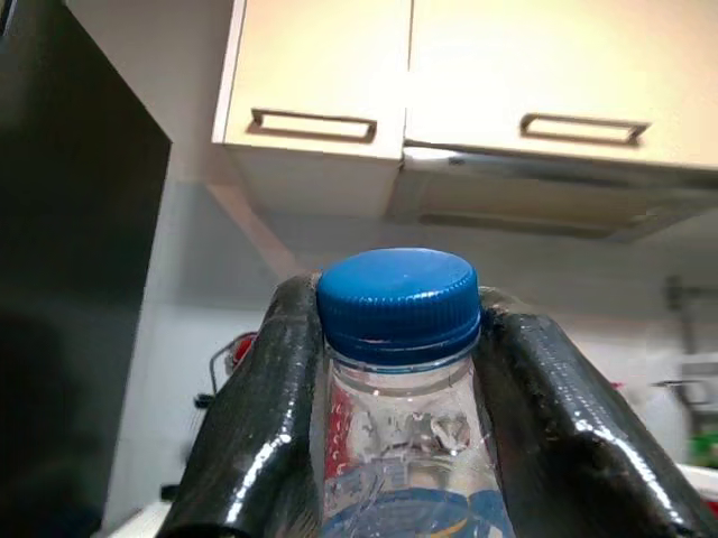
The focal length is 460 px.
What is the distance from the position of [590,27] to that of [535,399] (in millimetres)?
975

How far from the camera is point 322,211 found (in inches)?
39.62

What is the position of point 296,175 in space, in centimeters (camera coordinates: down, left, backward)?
(-15.9, 11.9, -83.8)

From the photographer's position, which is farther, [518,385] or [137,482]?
[137,482]

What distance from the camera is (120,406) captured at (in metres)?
0.820

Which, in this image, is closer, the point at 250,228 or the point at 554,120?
the point at 554,120

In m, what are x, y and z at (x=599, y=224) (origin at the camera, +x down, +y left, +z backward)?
(-0.076, -0.504, -0.945)

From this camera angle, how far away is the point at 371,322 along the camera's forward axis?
0.074 metres

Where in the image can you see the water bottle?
(398, 337)

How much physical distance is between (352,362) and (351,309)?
1.0 centimetres

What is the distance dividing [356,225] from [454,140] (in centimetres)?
34.5

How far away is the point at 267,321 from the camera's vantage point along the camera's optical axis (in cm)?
7.6

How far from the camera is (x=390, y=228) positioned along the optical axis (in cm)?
102.1

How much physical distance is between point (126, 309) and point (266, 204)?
1.154 ft

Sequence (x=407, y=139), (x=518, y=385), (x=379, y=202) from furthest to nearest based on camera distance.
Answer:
(x=379, y=202), (x=407, y=139), (x=518, y=385)

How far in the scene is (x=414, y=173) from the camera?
0.795 m

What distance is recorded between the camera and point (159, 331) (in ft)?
3.084

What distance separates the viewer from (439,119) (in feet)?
2.471
